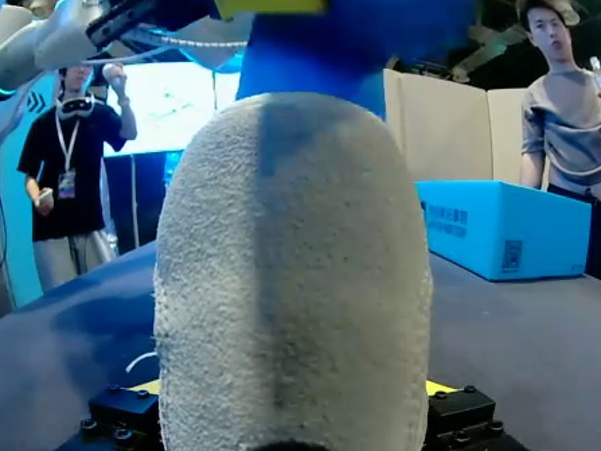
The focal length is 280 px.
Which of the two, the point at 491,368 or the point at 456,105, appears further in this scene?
the point at 456,105

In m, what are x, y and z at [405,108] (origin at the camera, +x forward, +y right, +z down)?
(1.912, 0.780, -0.906)

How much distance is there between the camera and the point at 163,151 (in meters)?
1.637

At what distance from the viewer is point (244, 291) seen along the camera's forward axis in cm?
5.1

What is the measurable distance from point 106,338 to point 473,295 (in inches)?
15.27

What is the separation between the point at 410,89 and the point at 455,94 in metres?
0.392

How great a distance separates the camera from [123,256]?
19.78 inches

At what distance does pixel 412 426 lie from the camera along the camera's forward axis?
48 mm

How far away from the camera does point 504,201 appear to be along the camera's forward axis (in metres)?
0.316

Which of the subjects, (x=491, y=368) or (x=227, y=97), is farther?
(x=227, y=97)

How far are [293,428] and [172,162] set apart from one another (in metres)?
2.242

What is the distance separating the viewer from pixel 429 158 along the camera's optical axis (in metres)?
1.935

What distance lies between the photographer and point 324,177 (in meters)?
0.058

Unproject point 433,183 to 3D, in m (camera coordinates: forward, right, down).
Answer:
(0.514, 0.261, -0.090)

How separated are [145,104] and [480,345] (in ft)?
6.438

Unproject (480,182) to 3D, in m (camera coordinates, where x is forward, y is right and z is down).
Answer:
(0.360, 0.267, -0.075)

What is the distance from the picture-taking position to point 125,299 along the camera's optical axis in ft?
0.899

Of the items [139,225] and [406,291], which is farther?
[139,225]

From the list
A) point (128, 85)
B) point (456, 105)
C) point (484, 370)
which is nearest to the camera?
point (484, 370)

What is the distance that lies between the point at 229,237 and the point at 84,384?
0.566 feet

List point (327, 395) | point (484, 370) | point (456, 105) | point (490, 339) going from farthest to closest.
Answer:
point (456, 105)
point (490, 339)
point (484, 370)
point (327, 395)

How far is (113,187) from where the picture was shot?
175.2 centimetres

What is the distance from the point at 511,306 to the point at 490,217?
5.55 inches
